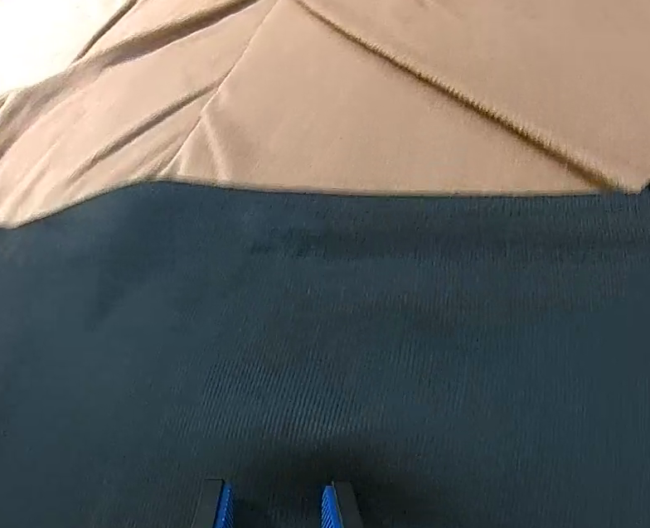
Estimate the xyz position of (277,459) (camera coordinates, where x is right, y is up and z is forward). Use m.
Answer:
(-0.013, -0.053, 0.133)

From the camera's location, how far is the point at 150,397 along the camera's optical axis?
155 mm

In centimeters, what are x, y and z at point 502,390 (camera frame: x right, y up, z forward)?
(5.1, -3.4, 13.7)

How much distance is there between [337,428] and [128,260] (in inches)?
4.37

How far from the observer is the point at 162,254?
0.193m

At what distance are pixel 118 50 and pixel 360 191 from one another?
238mm

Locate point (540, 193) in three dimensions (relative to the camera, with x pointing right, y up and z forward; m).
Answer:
(0.078, 0.028, 0.177)

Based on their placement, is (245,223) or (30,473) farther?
(245,223)

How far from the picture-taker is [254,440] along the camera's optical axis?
0.451 feet

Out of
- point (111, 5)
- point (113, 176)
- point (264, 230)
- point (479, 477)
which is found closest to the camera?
point (479, 477)

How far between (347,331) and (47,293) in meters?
0.128

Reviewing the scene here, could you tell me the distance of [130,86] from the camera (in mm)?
292

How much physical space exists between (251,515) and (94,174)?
19.6 cm

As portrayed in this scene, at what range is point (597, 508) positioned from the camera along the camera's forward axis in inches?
4.48

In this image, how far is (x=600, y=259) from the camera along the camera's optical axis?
15.9 cm

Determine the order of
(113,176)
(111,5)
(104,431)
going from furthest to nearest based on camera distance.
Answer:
(111,5) > (113,176) > (104,431)

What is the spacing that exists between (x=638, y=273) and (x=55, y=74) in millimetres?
381

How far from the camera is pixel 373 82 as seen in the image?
0.237m

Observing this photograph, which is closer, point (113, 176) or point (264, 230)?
point (264, 230)

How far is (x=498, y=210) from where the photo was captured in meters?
0.176

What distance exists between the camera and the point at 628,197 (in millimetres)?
160

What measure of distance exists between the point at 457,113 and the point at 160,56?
0.642 feet

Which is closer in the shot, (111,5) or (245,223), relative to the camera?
(245,223)
